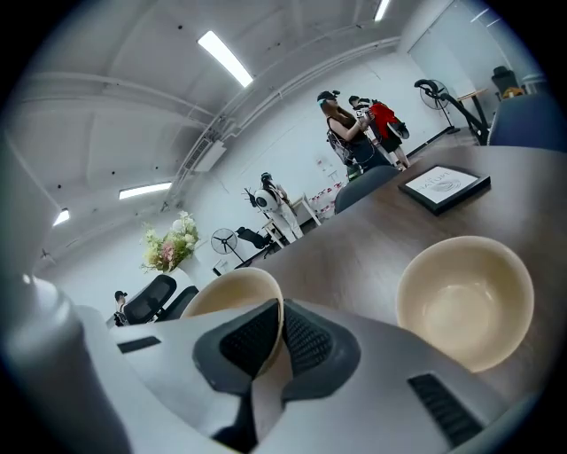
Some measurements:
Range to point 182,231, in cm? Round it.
38

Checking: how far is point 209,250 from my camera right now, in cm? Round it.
385

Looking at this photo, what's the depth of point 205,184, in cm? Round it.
335

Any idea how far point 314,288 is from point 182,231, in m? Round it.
0.43

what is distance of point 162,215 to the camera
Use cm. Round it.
297

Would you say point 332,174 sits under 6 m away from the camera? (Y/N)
Y

